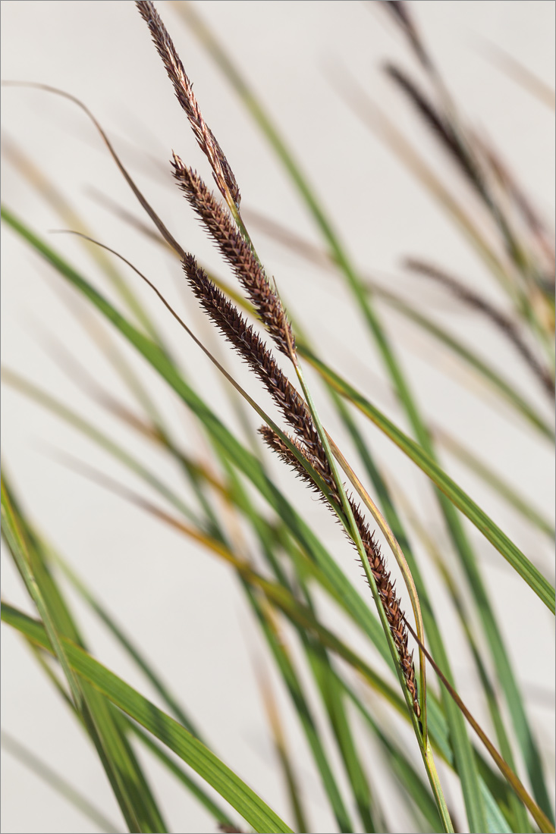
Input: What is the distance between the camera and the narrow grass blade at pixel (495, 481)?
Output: It's 13.7 centimetres away.
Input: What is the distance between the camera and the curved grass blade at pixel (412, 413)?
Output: It's 11.6 centimetres away.
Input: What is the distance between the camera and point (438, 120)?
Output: It's 11.0 centimetres away.
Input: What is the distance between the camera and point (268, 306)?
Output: It's 6.6 centimetres away.
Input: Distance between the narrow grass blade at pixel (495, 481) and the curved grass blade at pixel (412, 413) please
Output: They're about 3.2 centimetres apart.
